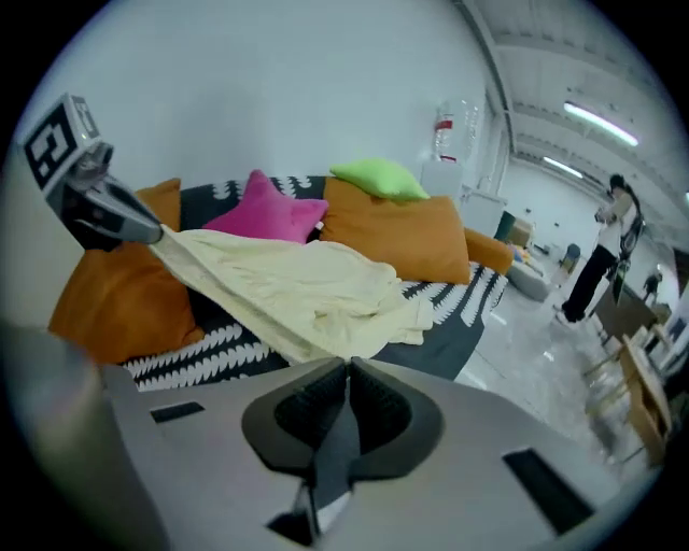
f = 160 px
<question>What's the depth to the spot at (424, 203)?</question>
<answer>51.7 centimeters</answer>
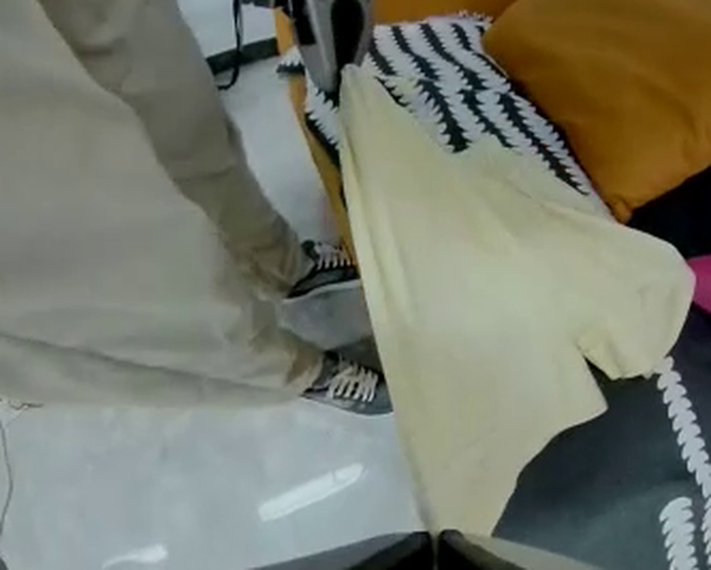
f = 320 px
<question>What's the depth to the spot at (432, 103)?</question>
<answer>50.4 centimeters</answer>
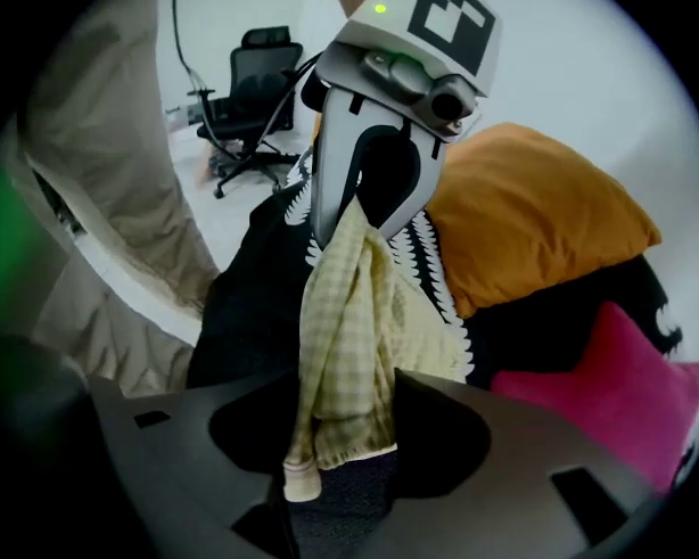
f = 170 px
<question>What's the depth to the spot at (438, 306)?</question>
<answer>24.5 centimeters</answer>
